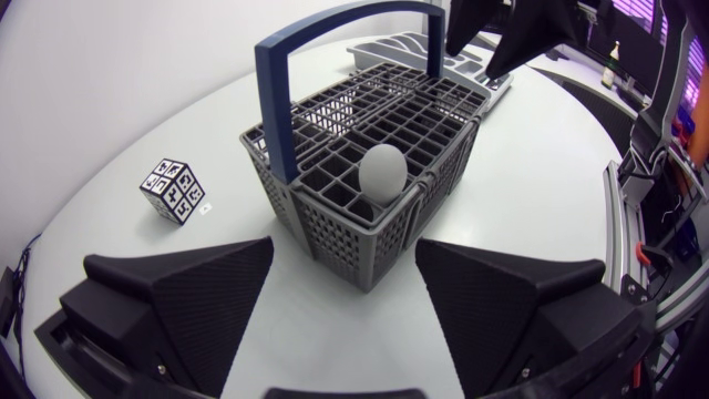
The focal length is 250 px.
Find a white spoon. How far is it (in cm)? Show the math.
Pixel: (383, 175)
Opposite edges: (358, 174), (407, 174)
Span in the image = 407 − 358 = 49 px
Actual span ≈ 2.7 cm
Distance = focal length × actual span / span in the image = 250 × 2.7 / 49 = 13.8 cm
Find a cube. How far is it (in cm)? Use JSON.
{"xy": [175, 190], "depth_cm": 26.5}
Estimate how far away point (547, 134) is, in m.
0.382
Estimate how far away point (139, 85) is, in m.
0.412
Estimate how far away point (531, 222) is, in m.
0.256
